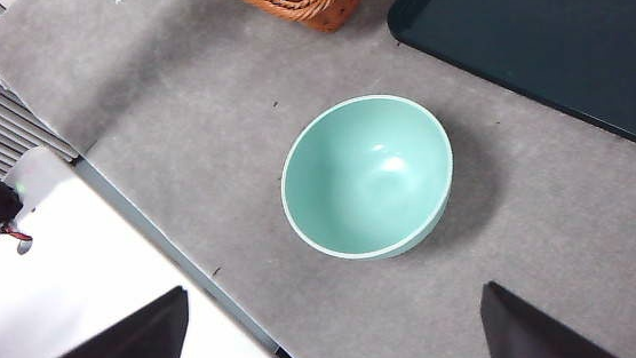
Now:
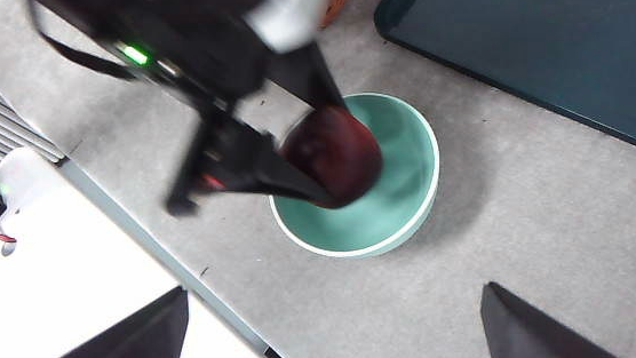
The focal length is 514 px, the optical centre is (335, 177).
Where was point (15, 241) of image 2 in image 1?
[31, 239]
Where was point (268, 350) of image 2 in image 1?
[279, 350]
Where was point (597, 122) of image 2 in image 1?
[613, 126]
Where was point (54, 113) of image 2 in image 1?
[69, 113]
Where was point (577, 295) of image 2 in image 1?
[591, 300]
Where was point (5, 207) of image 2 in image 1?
[21, 206]
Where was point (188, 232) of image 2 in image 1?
[200, 232]
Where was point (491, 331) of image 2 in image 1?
on the gripper
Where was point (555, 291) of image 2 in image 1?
[569, 295]
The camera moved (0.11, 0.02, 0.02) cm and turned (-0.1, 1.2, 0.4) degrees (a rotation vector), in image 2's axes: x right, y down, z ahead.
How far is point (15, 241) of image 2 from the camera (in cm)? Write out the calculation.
Match in image 1: (31, 239)
Lens distortion: small
Without the rotation = (31, 239) rotated by (0.1, -1.2, -0.4) degrees = (17, 241)
Shift in x = 17 - 15 = 2 px, too small to triangulate
Estimated depth ~ 50.1 cm
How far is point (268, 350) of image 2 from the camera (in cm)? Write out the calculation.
Match in image 1: (279, 350)
Lens distortion: small
Without the rotation = (279, 350) rotated by (0.1, -1.2, -0.4) degrees = (269, 350)
Shift in x = 269 - 268 = 1 px, too small to triangulate
Estimated depth ~ 37.8 cm
